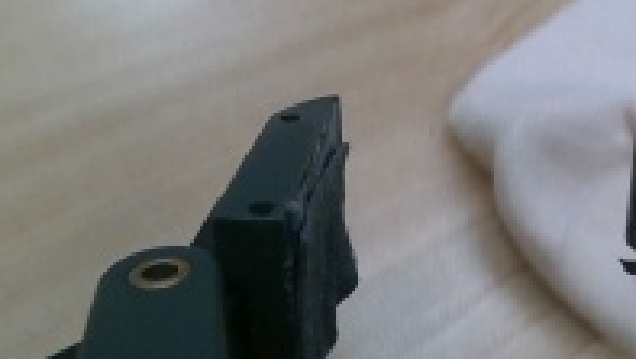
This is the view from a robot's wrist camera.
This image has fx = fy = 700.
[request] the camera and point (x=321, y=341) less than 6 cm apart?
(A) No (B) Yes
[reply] (A) No
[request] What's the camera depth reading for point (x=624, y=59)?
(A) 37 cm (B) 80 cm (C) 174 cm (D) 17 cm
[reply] (D) 17 cm
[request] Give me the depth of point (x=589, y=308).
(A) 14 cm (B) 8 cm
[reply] (A) 14 cm
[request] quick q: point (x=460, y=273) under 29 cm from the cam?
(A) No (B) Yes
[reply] (B) Yes
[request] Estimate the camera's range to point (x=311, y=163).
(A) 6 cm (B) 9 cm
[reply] (B) 9 cm
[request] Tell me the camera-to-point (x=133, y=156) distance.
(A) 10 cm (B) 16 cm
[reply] (B) 16 cm
